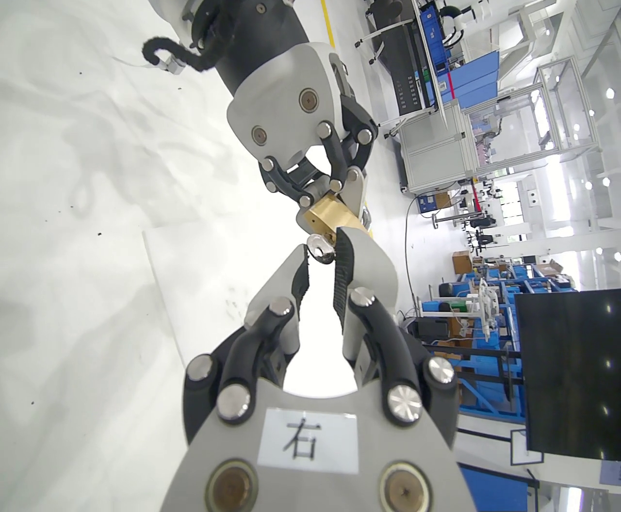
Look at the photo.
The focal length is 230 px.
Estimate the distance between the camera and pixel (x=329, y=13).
2.43 m
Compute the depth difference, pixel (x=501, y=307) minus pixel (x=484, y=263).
-2.76 m
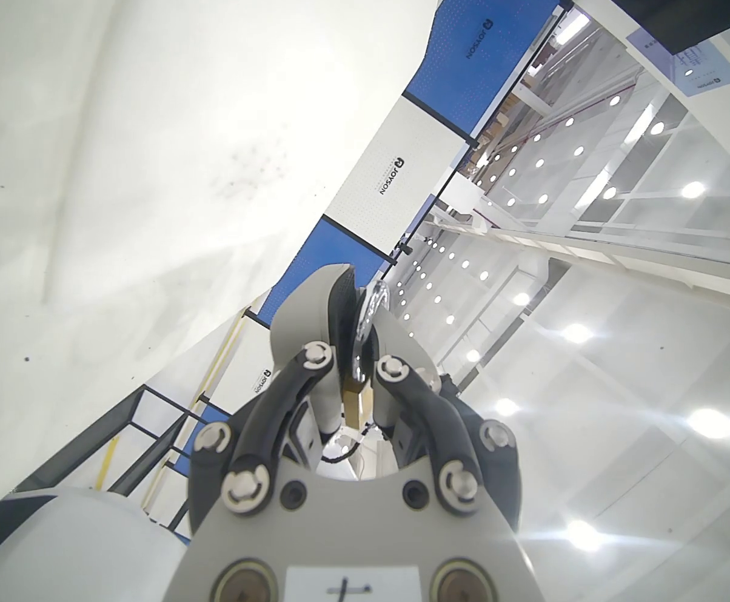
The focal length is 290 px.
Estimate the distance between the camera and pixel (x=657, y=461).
5.05 m
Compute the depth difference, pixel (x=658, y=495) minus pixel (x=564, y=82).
-6.03 m
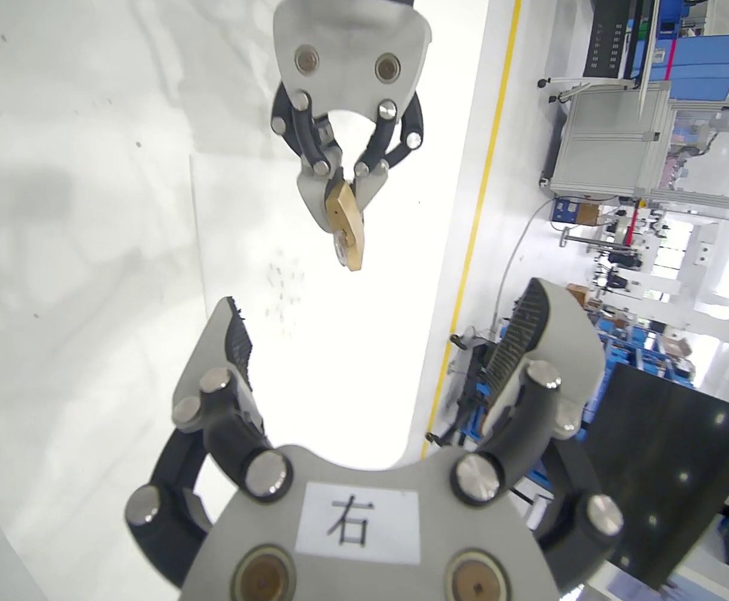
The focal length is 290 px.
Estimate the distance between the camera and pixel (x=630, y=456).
1.75 m
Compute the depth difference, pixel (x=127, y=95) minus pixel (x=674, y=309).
-5.17 m
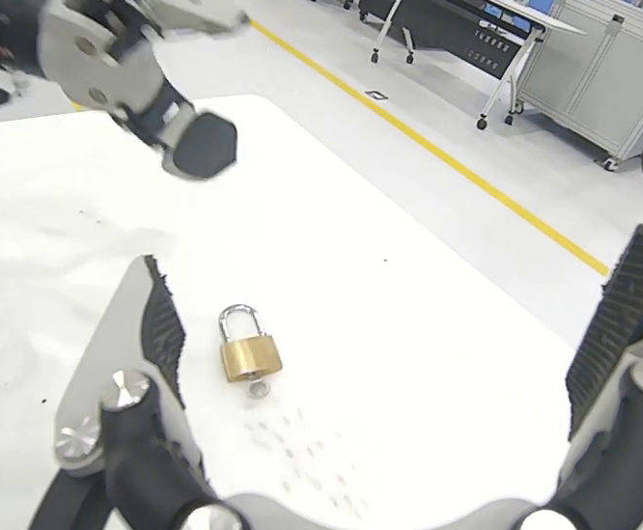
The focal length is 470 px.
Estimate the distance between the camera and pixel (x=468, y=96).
3.45 m
